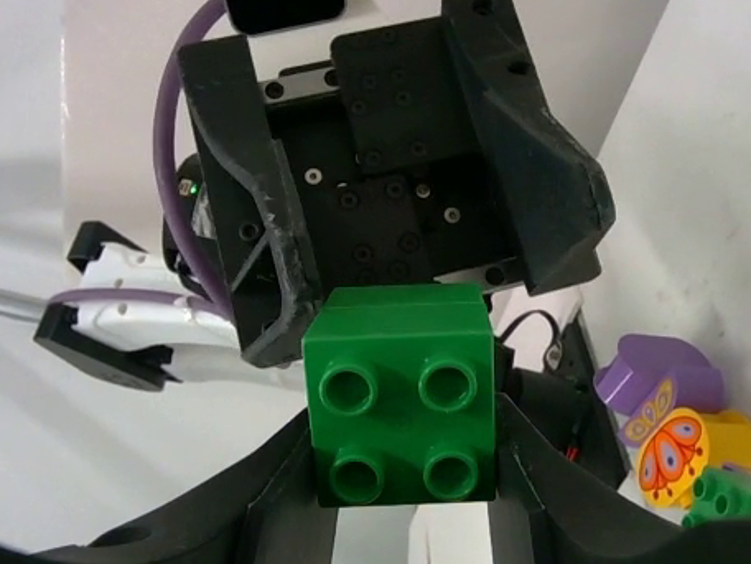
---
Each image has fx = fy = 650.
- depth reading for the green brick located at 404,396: 11.0 centimetres
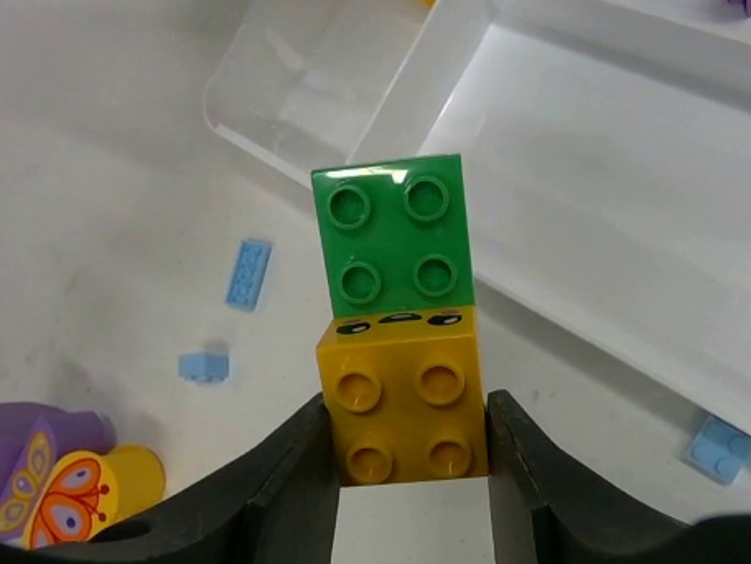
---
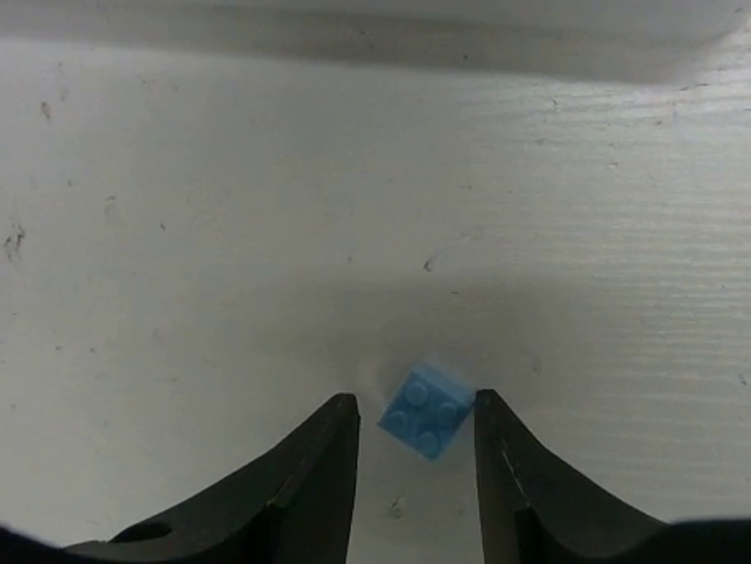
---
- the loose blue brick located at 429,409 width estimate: 1.6 centimetres
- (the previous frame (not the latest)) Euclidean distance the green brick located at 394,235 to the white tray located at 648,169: 13.3 centimetres
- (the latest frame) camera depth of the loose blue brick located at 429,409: 14.7 centimetres
